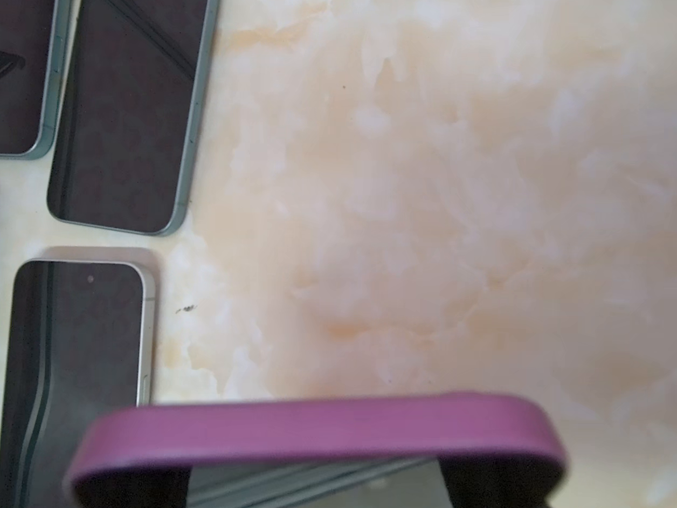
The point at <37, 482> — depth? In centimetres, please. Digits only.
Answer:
15.5
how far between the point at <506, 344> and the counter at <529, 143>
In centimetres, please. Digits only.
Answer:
7.6
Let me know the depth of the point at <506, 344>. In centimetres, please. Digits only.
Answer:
14.6
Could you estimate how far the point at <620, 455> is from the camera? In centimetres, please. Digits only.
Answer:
14.0
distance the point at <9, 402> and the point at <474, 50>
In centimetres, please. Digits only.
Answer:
25.5
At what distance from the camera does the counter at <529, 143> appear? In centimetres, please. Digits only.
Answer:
15.1
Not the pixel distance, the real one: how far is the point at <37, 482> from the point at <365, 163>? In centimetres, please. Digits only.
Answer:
19.7
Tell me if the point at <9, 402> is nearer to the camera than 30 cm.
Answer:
yes
